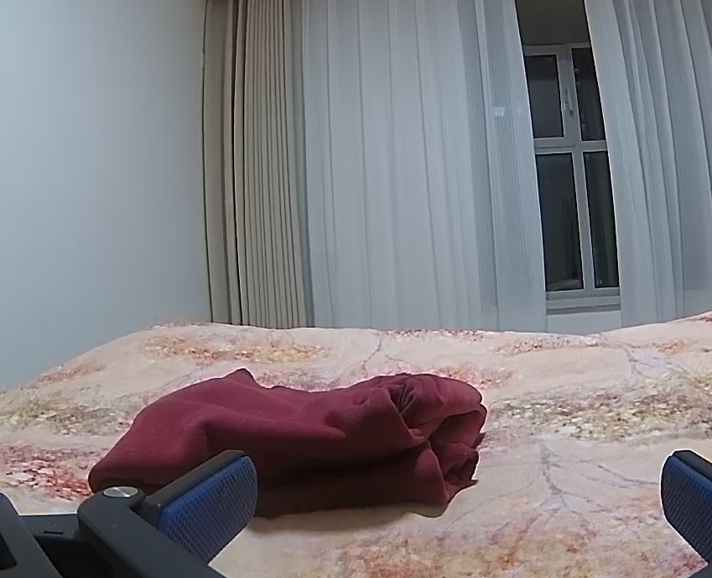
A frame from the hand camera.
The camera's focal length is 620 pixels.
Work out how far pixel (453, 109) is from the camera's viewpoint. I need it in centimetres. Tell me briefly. Seen from the camera, pixel (453, 109) lies at a depth of 292.2 centimetres.
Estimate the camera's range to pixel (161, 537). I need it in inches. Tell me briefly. The depth of pixel (161, 537) is 3.2 inches.
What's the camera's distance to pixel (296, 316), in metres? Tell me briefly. From the lens, pixel (296, 316) is about 3.065 metres away.
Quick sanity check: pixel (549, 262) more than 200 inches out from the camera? No
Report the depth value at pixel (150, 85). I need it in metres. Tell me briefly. Seen from the camera, pixel (150, 85) lies at a depth of 2.639 metres.
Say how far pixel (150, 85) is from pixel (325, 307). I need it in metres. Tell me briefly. The real-world distance between pixel (150, 85) and pixel (325, 307) is approximately 1.350 metres.
